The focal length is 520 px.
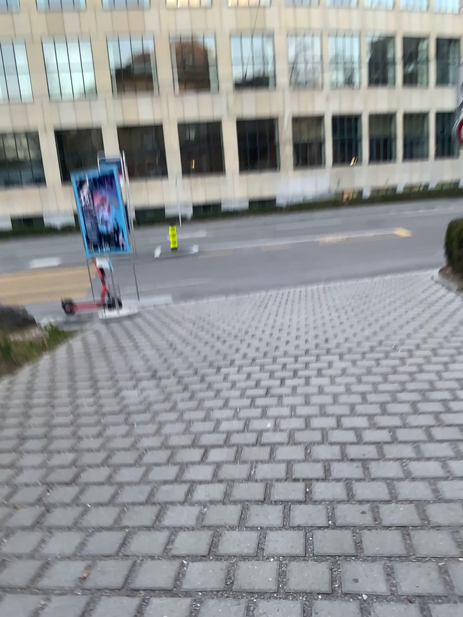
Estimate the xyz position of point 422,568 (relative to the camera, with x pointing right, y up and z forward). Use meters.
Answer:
(0.71, -0.99, 1.92)

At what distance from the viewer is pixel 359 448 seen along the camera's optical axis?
287 centimetres

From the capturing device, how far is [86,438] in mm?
3352

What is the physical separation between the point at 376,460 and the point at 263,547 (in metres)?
0.90

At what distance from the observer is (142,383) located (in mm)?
4387

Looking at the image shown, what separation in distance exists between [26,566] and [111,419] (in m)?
1.51

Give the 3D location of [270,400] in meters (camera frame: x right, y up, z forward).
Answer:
(0.29, -0.71, 3.72)

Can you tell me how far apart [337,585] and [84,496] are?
4.52 feet

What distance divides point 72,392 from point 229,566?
2624mm

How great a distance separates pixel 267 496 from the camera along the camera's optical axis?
248 cm

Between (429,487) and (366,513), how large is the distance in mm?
381

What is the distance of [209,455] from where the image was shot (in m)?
2.97

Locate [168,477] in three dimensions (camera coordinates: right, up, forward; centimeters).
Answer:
(-33, -94, 276)

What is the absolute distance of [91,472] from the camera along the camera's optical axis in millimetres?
2891

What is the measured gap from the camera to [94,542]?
2.26 m

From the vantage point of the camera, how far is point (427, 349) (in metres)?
4.46

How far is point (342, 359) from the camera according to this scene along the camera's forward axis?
4.46 metres
